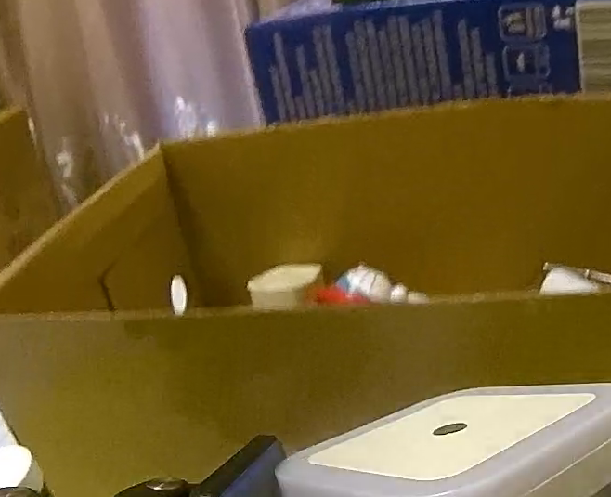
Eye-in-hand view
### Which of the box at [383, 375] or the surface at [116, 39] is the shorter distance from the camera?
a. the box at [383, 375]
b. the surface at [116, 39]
a

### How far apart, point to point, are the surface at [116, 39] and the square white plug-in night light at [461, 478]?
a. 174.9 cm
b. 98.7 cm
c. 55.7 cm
a

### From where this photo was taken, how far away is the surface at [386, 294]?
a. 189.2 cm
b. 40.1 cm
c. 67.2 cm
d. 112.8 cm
b

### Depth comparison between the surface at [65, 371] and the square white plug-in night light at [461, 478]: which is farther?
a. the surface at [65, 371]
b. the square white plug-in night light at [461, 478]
a

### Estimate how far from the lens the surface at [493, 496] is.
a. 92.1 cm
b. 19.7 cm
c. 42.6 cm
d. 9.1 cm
d

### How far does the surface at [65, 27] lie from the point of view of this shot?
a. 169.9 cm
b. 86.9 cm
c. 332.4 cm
a

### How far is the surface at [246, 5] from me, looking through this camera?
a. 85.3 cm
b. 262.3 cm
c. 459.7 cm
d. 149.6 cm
d

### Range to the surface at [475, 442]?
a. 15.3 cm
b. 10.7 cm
b

